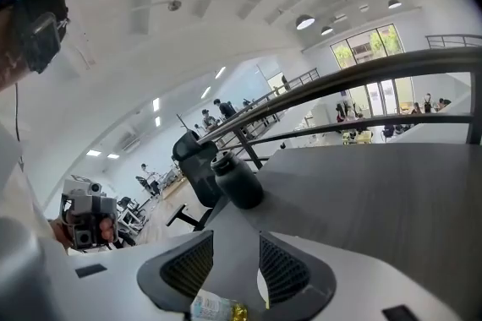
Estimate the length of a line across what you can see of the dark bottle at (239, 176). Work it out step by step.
Real size ≈ 12.5 cm
Edge pixels: (221, 190), (250, 169)
Apparent size = √((250 - 221)² + (190 - 169)²) = 36 px
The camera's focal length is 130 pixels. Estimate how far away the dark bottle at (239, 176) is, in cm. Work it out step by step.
Depth = focal length × real size / apparent size = 130 × 12.5 / 36 = 45.1 cm
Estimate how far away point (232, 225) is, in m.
0.465
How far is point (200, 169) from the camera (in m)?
1.044
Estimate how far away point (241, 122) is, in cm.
90.2
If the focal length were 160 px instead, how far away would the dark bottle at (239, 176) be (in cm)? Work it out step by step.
Depth = focal length × real size / apparent size = 160 × 12.5 / 36 = 55.6 cm
